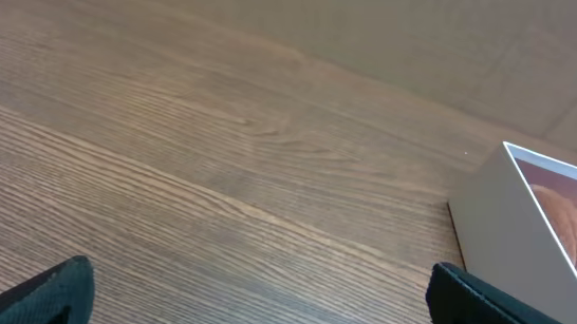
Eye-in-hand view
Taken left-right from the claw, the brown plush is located 25.2 centimeters to the right.
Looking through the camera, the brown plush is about 27.8 centimeters away.
